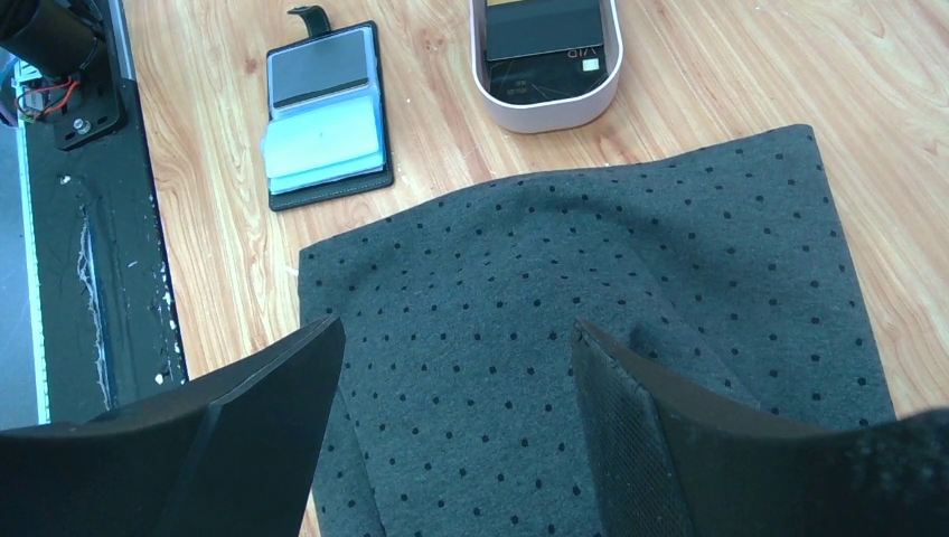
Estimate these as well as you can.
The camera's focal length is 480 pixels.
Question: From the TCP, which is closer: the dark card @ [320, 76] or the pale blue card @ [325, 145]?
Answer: the pale blue card

